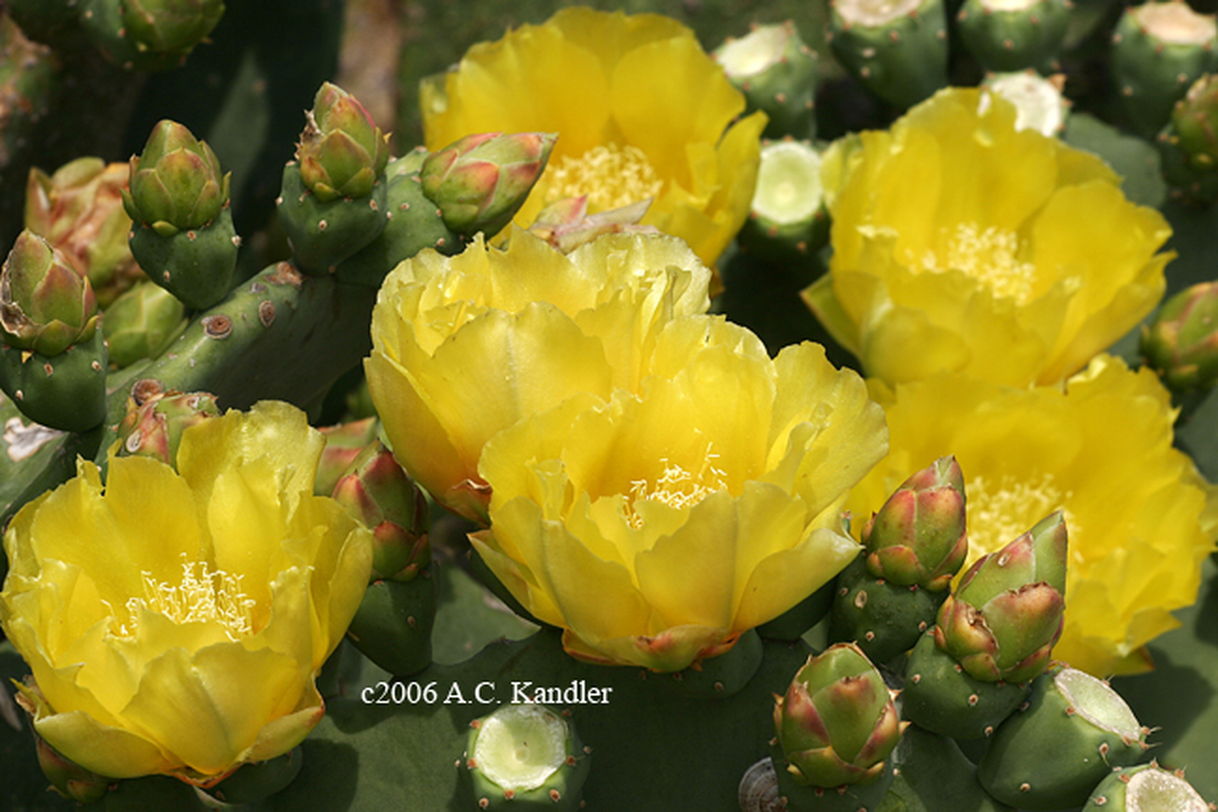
How wide is the green flower bud seen at x=1008, y=608 from the gripper's point of view? Reply in plain English.

Maybe 2 cm.

What is the true length of the yellow flower seen at x=683, y=497, not its size in pixels? Reply in plain English.

8 cm.

Please tell me the depth of the flower center seen at x=196, y=600 as seen from the camera. Reply in plain English.

The depth is 38 cm.

What would the green flower bud seen at x=1008, y=608 measure tip to tip? Reply in plain English.

Roughly 4 cm.

Please, the length of the cactus fruit seen at x=335, y=183? Reply in plain English.

About 4 cm.

The cactus fruit seen at x=335, y=183 less wide than 1 cm? Write 1 for yes and 0 for no.

0

Please tell me the depth of the green flower bud seen at x=1008, y=608 as seen from the camera. Reply in plain English.

37 cm.

